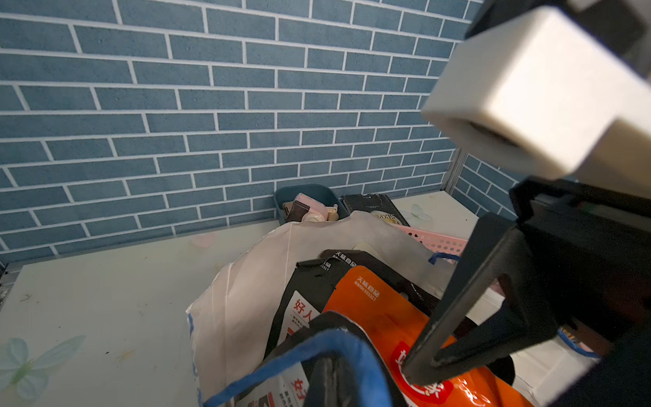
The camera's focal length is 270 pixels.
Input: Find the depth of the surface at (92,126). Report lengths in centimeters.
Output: 46.3 cm from the camera.
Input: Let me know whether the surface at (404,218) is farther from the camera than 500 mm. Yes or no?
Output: yes
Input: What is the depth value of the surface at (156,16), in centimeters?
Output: I'd estimate 43.3 cm.
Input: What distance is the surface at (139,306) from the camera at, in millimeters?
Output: Looks like 468 mm.
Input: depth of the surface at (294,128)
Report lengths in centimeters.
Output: Roughly 63.2 cm.
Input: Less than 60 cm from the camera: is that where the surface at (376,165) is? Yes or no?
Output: no
